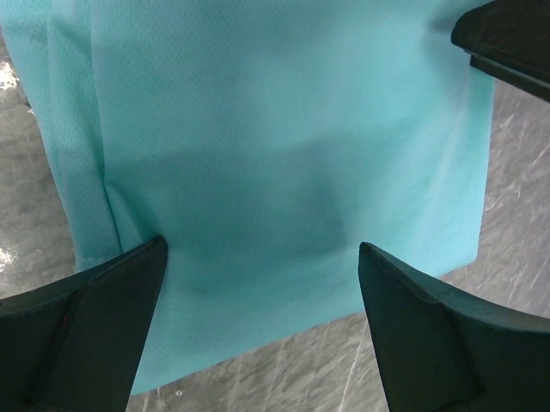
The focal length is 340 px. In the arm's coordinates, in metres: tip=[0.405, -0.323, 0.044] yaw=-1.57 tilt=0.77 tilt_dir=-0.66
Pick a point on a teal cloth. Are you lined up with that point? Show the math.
Teal cloth: at (271, 135)
Going straight down, the gripper lands at: (246, 237)
Error right in the picture ≈ 0.012 m
Error up in the picture ≈ 0.048 m
Picture right, in the arm's axes = (cos(yaw), sin(yaw)) = (cos(-1.57), sin(-1.57)) = (0.001, -1.000)
Picture up, in the arm's axes = (-sin(yaw), cos(yaw)) = (1.000, 0.001)
Move = error right × picture right + error up × picture up = 0.012 × (0.001, -1.000) + 0.048 × (1.000, 0.001) = (0.048, -0.012) m
Goal = tip + move = (0.405, -0.323) + (0.048, -0.012) = (0.453, -0.335) m
Length of the move = √(0.048² + (-0.012)²) = 0.049 m
Lined up (within 0.02 m)? 0.049 ≥ 0.02, so no
